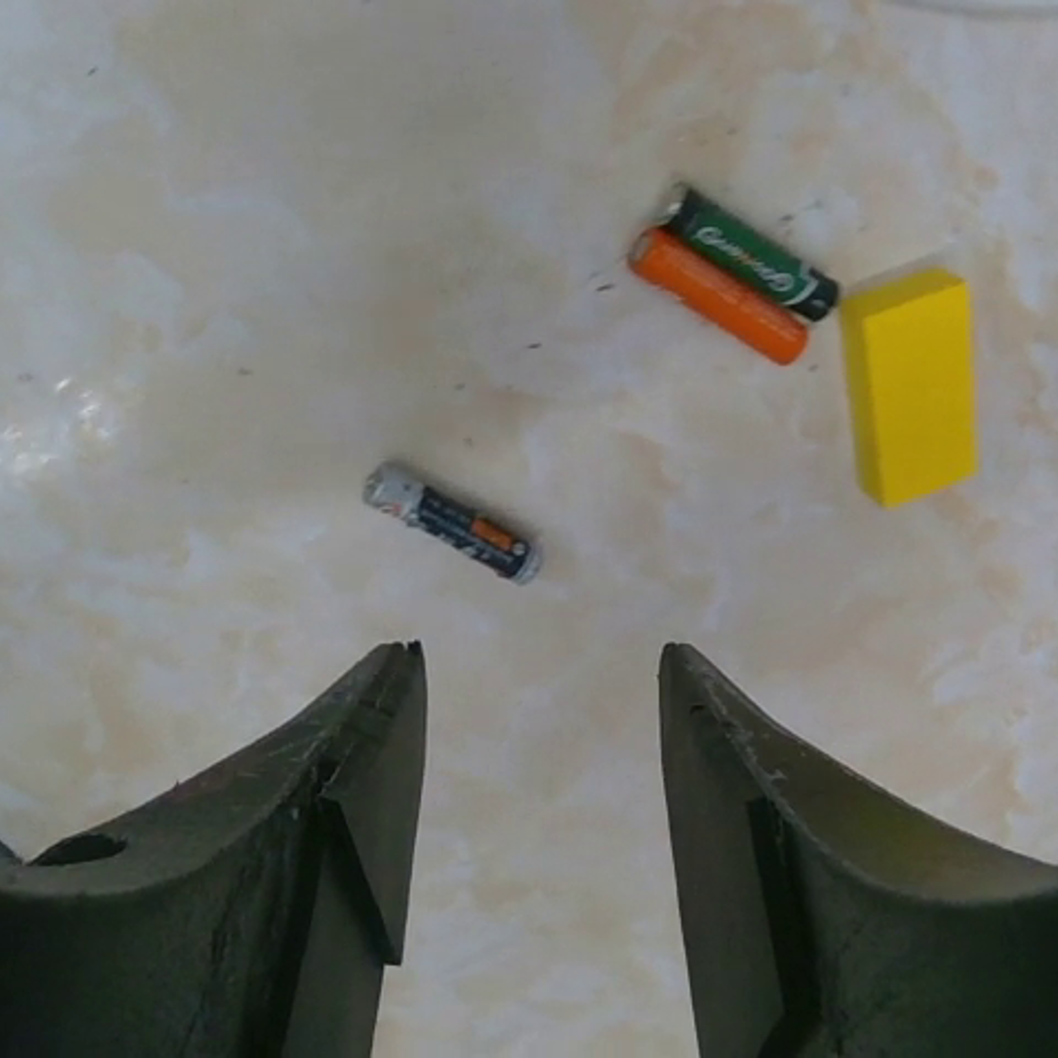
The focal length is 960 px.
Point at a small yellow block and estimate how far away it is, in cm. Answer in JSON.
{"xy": [907, 318], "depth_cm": 20.4}
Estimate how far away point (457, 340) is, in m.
0.196
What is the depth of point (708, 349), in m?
0.210
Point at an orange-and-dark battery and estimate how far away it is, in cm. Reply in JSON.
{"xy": [666, 263], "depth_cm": 18.9}
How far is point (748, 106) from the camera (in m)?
0.187
